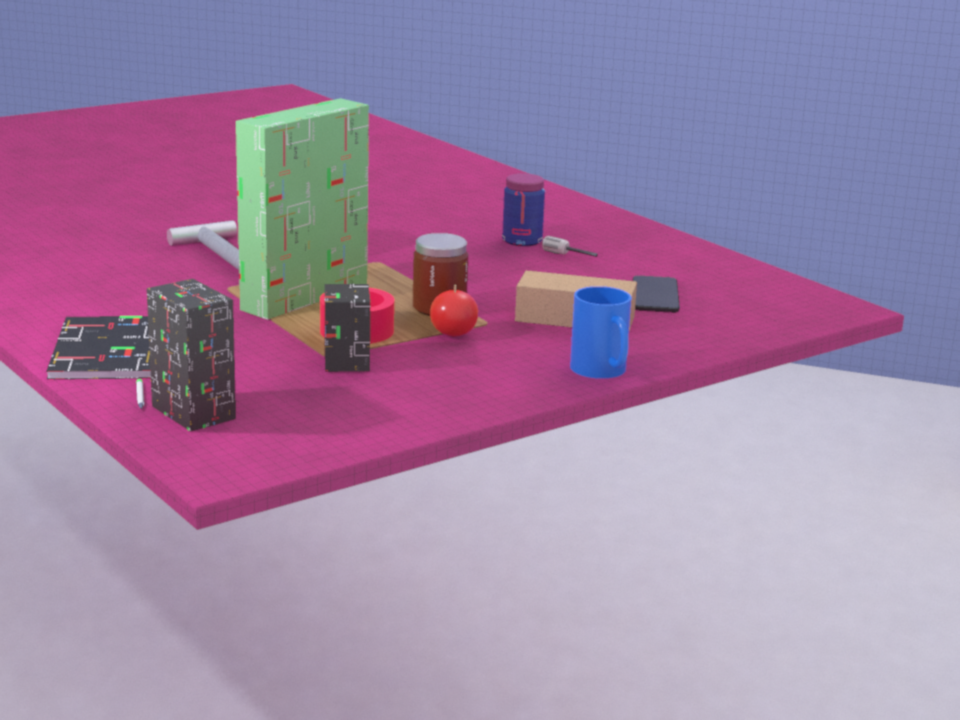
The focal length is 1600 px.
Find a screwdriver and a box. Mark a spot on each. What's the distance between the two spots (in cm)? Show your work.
Screwdriver: at (562, 246), depth ≈ 258.8 cm
Box: at (347, 327), depth ≈ 207.8 cm
Offset across the image ≈ 33.8 cm
Depth offset = 258.8 − 207.8 = 51.0 cm
Distance = √(offset across the image² + depth offset²) = √(33.8² + 51.0²) = 61.2 cm
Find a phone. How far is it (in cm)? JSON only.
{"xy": [656, 294], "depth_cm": 241.3}
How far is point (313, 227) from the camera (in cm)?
229.5
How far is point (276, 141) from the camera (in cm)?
219.2
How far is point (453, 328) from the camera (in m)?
2.208
